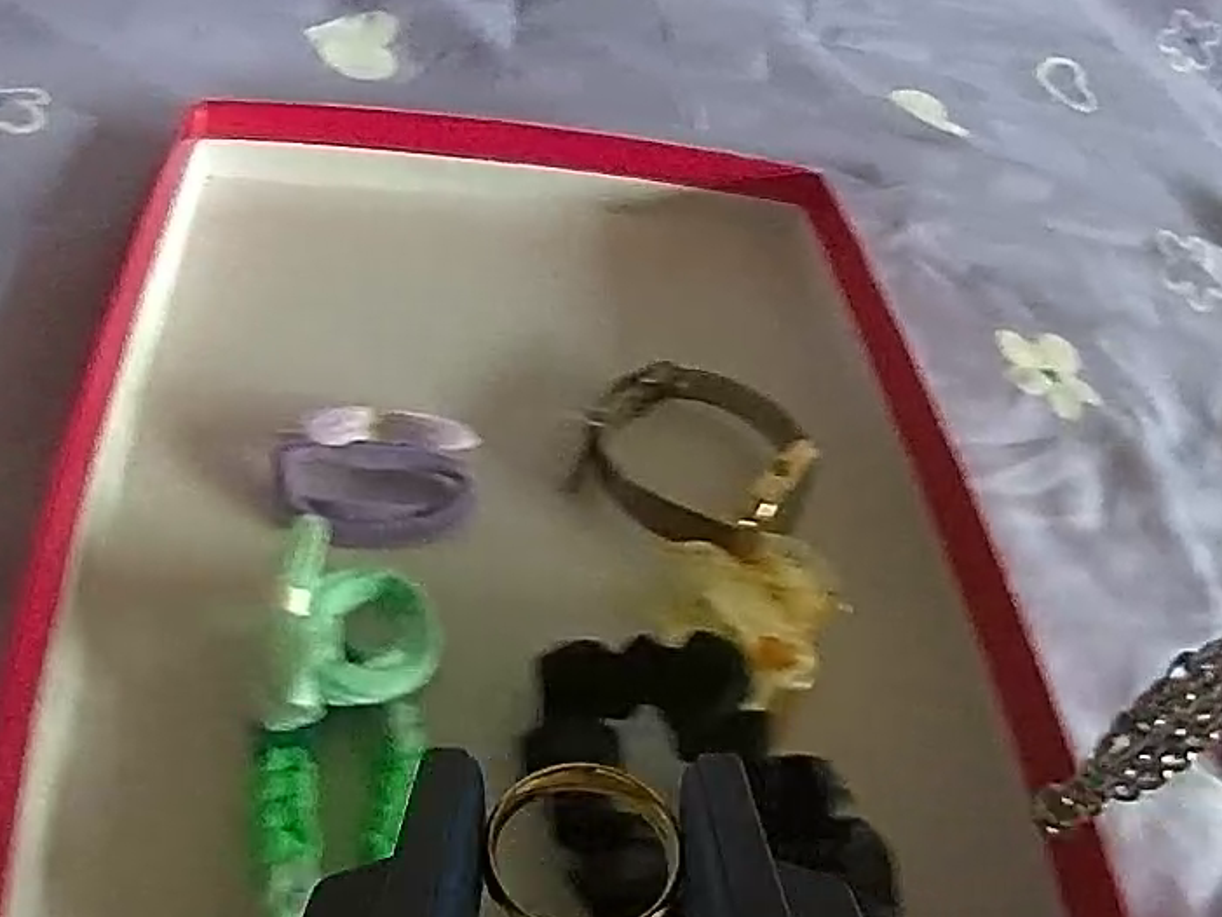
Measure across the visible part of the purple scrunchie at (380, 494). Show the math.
Actual size ≈ 4.6 cm
Edges: (274, 489), (472, 502)
Apparent size = sqrt((472 - 274)^2 + (502 - 489)^2) = 198 px
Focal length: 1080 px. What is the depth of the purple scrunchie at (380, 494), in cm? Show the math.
Distance = focal length * actual size / apparent size = 1080 * 4.6 / 198 = 25.1 cm
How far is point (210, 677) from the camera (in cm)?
21.1
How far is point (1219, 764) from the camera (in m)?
0.260
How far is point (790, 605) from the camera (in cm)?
23.0
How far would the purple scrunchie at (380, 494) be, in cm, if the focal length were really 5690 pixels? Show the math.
Distance = focal length * actual size / apparent size = 5690 * 4.6 / 198 = 132.2 cm
